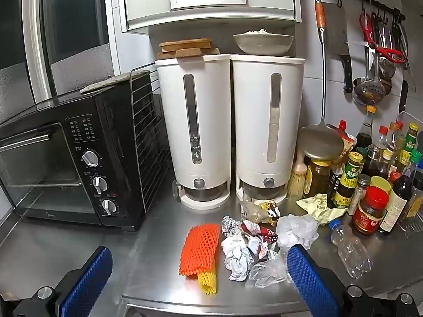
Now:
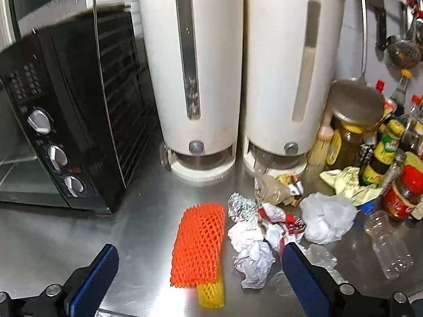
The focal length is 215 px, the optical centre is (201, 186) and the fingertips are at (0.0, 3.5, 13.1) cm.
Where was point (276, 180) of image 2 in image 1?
[257, 206]
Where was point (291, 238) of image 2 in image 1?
[265, 245]
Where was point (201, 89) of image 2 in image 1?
[202, 142]
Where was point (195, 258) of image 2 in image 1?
[197, 254]
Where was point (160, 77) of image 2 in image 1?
[174, 133]
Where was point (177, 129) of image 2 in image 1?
[185, 170]
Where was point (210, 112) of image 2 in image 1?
[208, 158]
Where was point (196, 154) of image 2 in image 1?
[199, 189]
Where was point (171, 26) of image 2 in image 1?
[181, 99]
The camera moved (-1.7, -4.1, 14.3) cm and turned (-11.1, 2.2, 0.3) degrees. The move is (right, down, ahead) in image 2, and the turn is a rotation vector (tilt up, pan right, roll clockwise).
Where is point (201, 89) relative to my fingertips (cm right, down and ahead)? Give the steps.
Match in image 1: (202, 142)
Lens distortion: small
With the camera's turn undone = (202, 142) rotated by (11.1, -2.2, -0.3) degrees = (193, 96)
Parallax in x = 193 − 201 = -8 px, too small to triangulate
Depth ≈ 29.3 cm
Right of the camera ≈ 0.1 cm
Down from the camera ≈ -14.4 cm
From the fingertips = (right, down, depth) − fingertips = (0.1, -14.4, 29.3) − (0.0, 3.5, 13.1) = (0.1, -17.9, 16.2) cm
Between the fingers? no
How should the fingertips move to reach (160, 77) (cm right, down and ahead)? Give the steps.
Match in image 1: (174, 133)
Lens distortion: too large to triangulate
Depth ≈ 29.6 cm
Right of the camera ≈ -6.2 cm
Down from the camera ≈ -16.9 cm
From the fingertips = (right, down, depth) − fingertips = (-6.2, -16.9, 29.6) − (0.0, 3.5, 13.1) = (-6.2, -20.4, 16.5) cm
Between the fingers? no
